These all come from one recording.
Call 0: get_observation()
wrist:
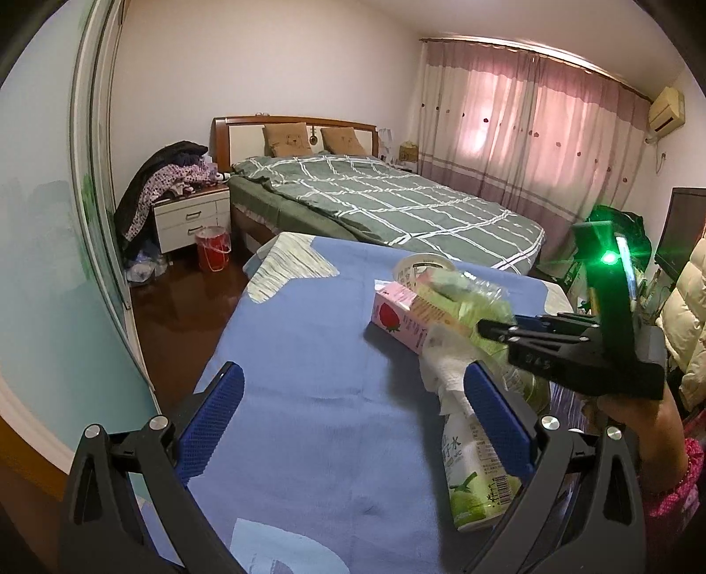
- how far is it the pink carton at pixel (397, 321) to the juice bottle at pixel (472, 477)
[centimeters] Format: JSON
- {"estimate_cm": 20.2}
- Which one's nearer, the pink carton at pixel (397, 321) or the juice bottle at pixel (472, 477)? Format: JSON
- {"estimate": "juice bottle"}
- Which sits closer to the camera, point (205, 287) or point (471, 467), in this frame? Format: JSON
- {"estimate": "point (471, 467)"}
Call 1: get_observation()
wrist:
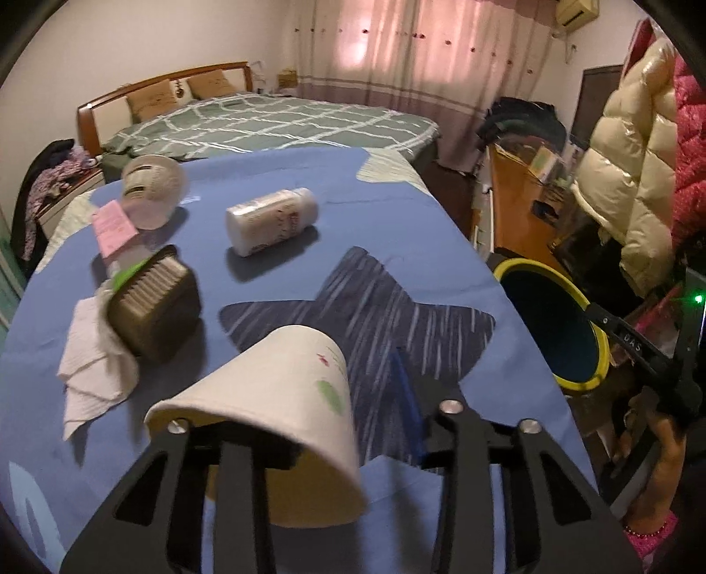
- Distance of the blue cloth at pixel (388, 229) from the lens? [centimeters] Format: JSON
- {"estimate_cm": 29.5}
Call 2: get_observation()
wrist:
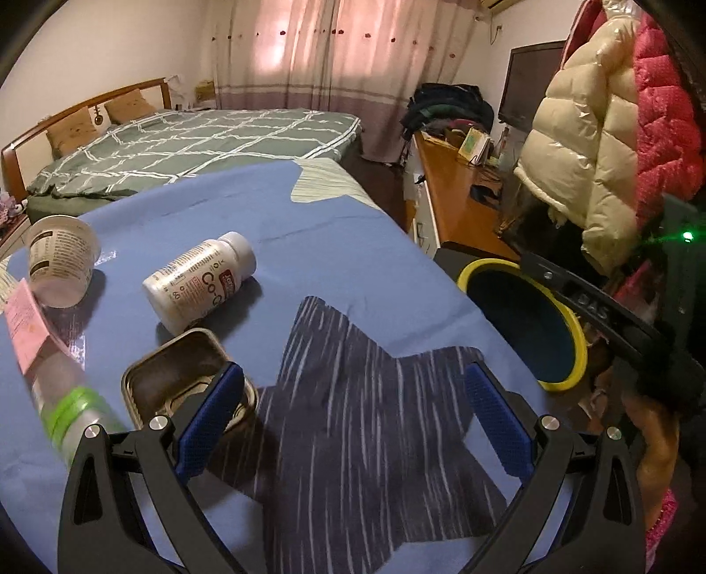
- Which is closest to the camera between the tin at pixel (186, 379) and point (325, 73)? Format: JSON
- {"estimate": "tin at pixel (186, 379)"}
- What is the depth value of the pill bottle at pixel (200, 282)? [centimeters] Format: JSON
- {"estimate_cm": 16.1}
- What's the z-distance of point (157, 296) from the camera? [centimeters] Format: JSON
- {"estimate_cm": 14.0}
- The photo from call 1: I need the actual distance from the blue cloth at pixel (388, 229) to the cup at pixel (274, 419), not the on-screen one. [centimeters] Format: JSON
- {"estimate_cm": 26.0}
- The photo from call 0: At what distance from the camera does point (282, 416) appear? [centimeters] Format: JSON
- {"estimate_cm": 23.4}
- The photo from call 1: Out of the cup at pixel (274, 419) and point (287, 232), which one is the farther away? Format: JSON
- {"estimate": "point (287, 232)"}
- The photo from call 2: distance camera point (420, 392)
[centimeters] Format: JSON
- {"estimate_cm": 17.1}
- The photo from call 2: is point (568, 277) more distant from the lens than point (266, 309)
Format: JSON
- {"estimate": false}
